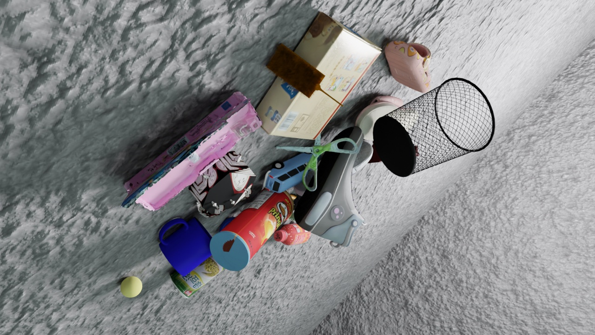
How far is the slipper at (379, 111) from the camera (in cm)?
105.5
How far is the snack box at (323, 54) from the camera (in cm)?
73.4
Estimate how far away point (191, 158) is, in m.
0.600
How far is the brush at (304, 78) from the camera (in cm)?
64.8
